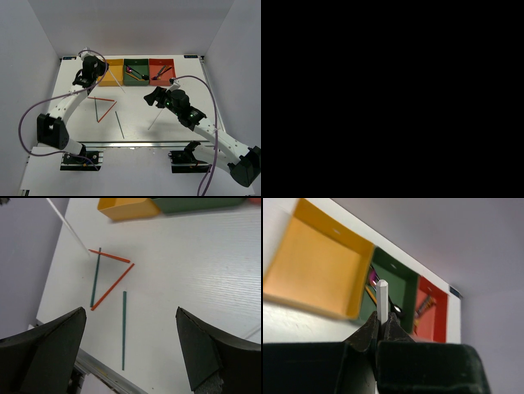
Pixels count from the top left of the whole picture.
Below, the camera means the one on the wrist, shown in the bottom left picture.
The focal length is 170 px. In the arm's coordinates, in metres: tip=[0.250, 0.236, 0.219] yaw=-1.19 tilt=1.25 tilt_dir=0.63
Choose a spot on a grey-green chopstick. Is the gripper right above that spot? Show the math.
Grey-green chopstick: pixel (95, 277)
Going straight down, the gripper lands at: (200, 327)
Error right in the picture ≈ -0.300 m
Error up in the picture ≈ 0.161 m
Picture right, in the arm's axes = (cos(yaw), sin(yaw)) = (cos(-1.19), sin(-1.19)) = (0.372, -0.928)
Picture up, in the arm's axes = (-sin(yaw), cos(yaw)) = (0.928, 0.372)
Move = error right × picture right + error up × picture up = -0.300 × (0.372, -0.928) + 0.161 × (0.928, 0.372) = (0.038, 0.338) m
Goal = tip + move = (0.250, 0.236) + (0.038, 0.338) = (0.288, 0.574) m
Distance to move = √(0.038² + 0.338²) = 0.340 m
Lined up (within 0.02 m)? 0.340 ≥ 0.02, so no
